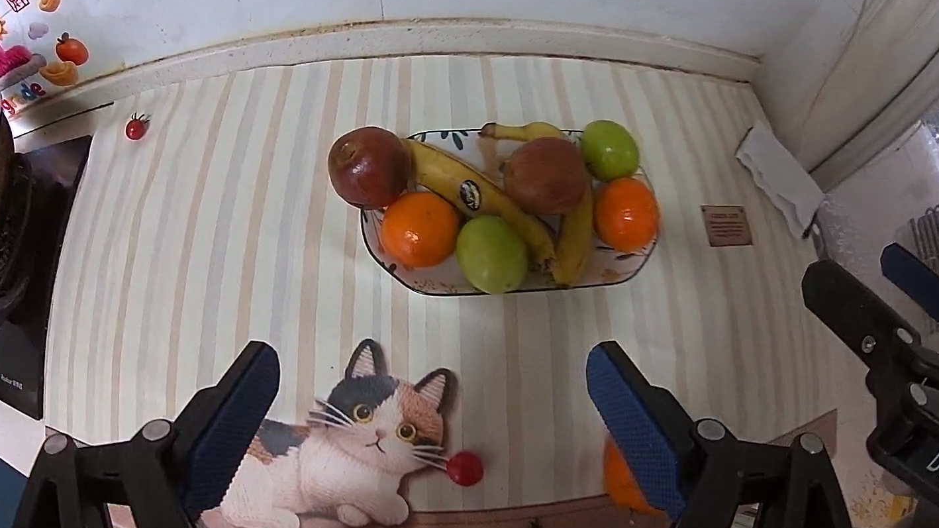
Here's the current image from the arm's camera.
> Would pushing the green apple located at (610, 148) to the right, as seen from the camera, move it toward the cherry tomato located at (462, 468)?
no
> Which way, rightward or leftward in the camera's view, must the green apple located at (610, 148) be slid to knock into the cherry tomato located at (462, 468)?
leftward
